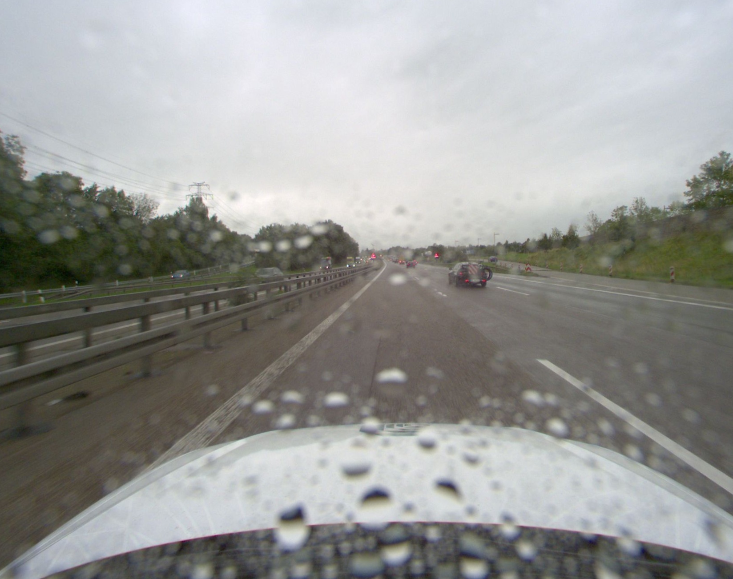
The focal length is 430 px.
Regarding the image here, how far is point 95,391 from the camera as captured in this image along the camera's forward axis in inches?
223

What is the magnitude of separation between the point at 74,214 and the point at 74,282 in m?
18.5

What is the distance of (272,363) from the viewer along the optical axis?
267 inches

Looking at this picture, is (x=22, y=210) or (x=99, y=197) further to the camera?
(x=99, y=197)

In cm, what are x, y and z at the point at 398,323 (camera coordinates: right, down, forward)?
(80, 81, 1060)

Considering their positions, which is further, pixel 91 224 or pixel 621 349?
pixel 91 224

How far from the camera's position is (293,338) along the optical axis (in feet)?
29.7

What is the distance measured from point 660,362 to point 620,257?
50.3 metres

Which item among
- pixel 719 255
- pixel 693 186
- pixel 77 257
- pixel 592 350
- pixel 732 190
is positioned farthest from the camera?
pixel 77 257

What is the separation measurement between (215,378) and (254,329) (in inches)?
169

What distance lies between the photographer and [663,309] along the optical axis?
12.5 m

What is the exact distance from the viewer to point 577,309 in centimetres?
1270

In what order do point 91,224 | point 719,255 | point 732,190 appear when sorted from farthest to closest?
point 91,224
point 732,190
point 719,255

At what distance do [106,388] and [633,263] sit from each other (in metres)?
48.2

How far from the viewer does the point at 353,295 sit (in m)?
19.9

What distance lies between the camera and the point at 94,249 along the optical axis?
191 feet

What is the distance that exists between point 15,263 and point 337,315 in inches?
1737

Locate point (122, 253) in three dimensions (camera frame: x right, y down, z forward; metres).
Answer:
(-34.88, -5.29, 63.84)

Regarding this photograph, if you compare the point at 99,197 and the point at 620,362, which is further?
the point at 99,197

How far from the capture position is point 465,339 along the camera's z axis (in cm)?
838

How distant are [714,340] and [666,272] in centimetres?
3149

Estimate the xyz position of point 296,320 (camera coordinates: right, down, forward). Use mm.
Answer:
(-1870, 817, 11911)

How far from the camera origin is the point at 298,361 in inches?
269
